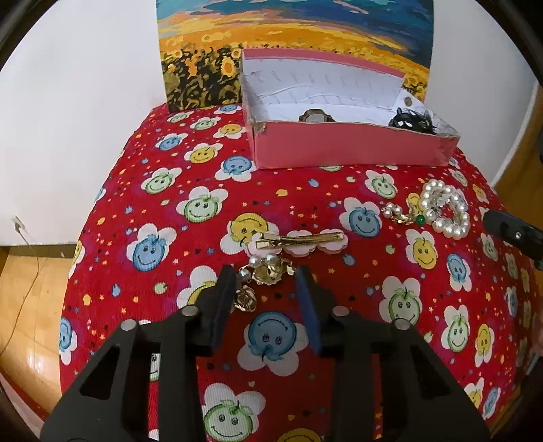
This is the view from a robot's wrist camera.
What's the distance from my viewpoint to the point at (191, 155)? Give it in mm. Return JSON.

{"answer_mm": 204}

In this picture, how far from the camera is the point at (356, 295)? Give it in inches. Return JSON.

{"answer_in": 5}

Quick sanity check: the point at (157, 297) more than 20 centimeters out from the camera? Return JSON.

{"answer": false}

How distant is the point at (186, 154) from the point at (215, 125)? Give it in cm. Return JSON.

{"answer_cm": 7}

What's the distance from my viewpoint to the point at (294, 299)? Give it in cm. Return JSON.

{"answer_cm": 12}

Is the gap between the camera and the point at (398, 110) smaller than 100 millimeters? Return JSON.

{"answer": false}

